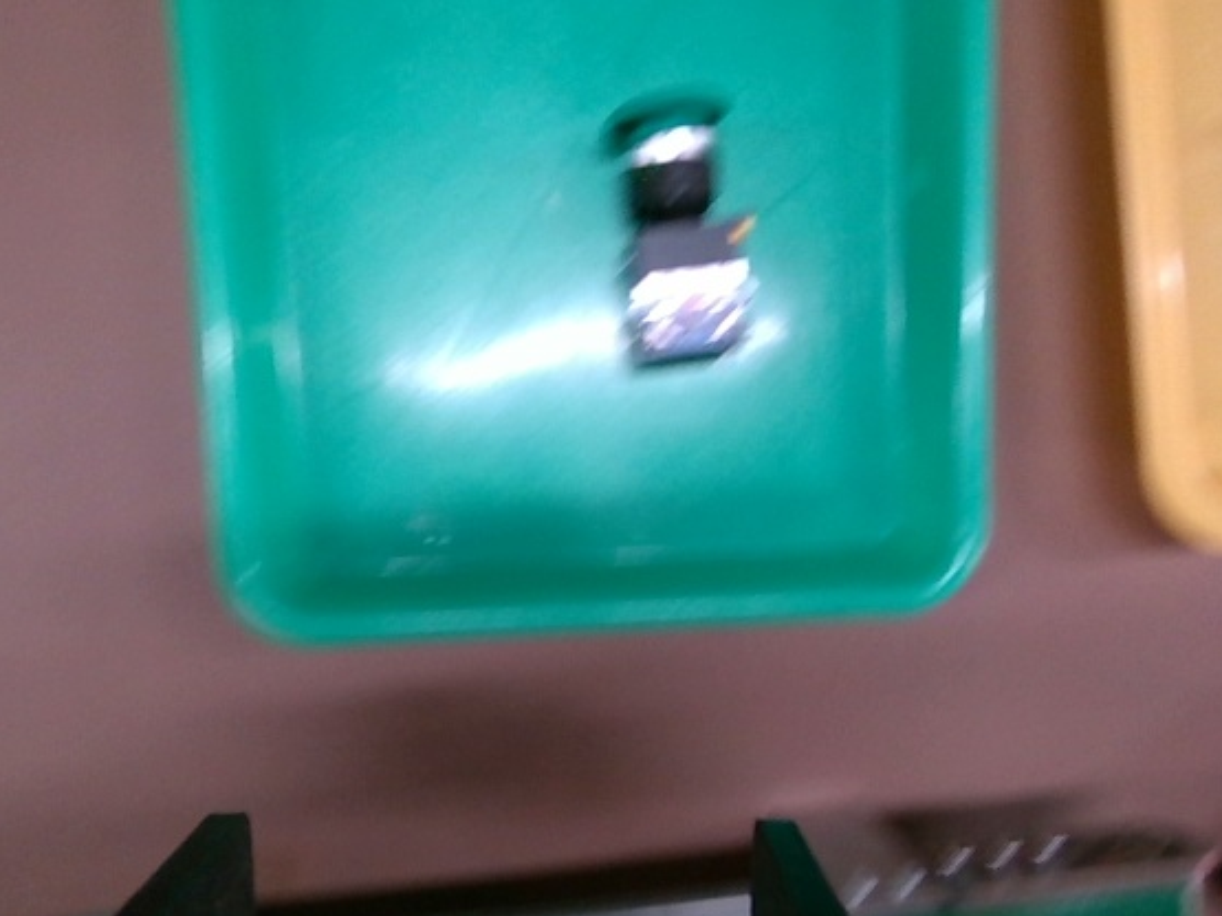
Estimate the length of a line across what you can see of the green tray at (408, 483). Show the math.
True size ≈ 25.2 cm
Edge pixels: (199, 322), (989, 322)
Size in pixels = 989 − 199 = 790 px
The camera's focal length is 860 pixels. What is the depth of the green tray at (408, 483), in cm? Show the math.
Depth = focal length × true size / size in pixels = 860 × 25.2 / 790 = 27.4 cm
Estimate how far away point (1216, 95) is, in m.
0.289
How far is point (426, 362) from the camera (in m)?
0.291
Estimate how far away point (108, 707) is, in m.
0.300
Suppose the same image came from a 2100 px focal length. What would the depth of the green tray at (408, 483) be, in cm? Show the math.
Depth = focal length × true size / size in pixels = 2100 × 25.2 / 790 = 67.0 cm
